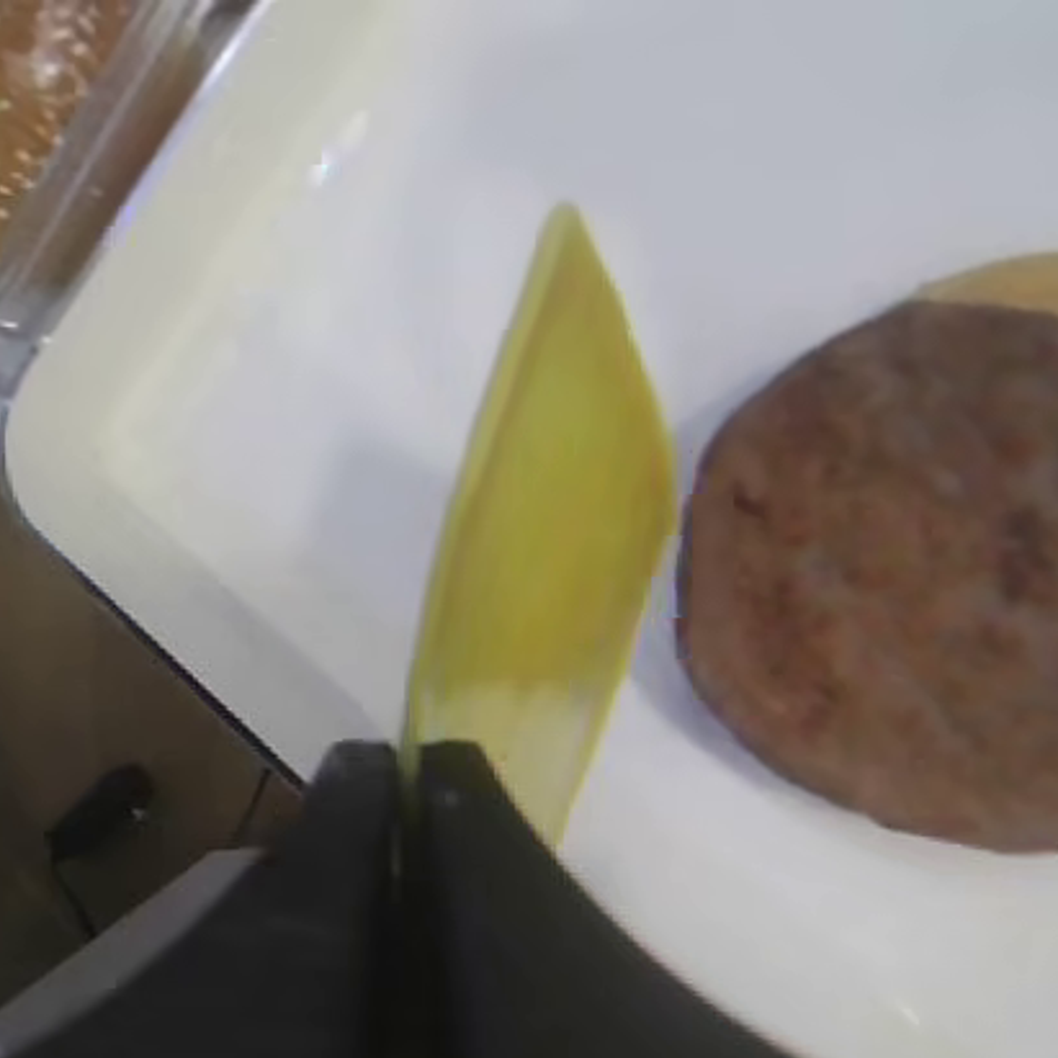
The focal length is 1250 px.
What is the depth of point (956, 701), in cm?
20.1
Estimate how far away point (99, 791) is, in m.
1.235
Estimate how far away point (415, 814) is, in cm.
10.7
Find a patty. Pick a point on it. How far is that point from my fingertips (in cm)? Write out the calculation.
Where the fingertips would meet: at (406, 836), depth ≈ 12.2 cm
Patty: at (956, 567), depth ≈ 20.4 cm
Ahead = object depth - fingertip depth = 20.4 - 12.2 = 8.2 cm
Right of the fingertips ≈ 8.8 cm
Down from the fingertips ≈ -2.7 cm
Distance = sqrt(ahead^2 + right^2 + down^2) = sqrt(8.2^2 + 8.8^2 + (-2.7)^2) = 12.3 cm
